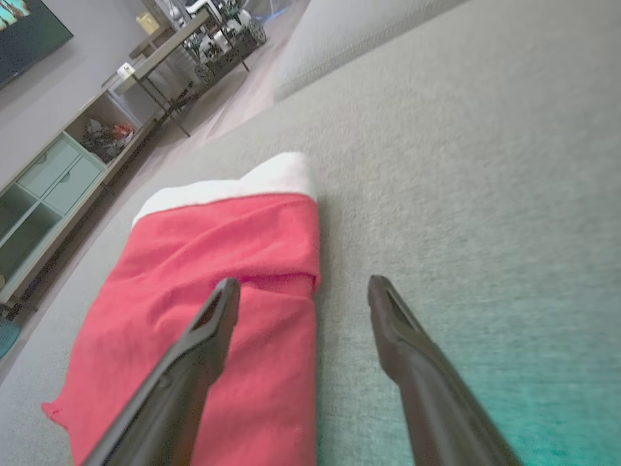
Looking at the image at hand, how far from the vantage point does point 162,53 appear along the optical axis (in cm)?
193.8

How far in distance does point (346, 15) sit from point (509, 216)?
1.726 ft

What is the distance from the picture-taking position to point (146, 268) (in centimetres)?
17.6

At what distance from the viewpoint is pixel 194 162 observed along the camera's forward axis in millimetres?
391

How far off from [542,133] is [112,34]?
3.55 metres

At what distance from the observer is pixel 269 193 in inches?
6.38

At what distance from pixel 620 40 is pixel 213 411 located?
22.9 cm

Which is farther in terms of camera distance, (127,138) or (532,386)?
(127,138)

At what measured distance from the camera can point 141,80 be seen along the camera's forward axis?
76.45 inches

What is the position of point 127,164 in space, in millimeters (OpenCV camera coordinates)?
(-1526, -573, 2637)

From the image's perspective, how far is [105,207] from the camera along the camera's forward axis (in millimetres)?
2175

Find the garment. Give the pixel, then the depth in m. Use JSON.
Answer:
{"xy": [207, 250], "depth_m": 0.156}

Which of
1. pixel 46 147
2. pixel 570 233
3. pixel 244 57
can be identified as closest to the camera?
pixel 570 233

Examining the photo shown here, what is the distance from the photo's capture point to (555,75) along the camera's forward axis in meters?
0.15

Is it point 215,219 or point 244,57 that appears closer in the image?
point 215,219

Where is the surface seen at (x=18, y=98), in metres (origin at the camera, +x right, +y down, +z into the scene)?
(-1.911, -0.885, 2.021)

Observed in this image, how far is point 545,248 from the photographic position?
0.351 ft

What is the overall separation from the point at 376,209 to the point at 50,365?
31.6cm
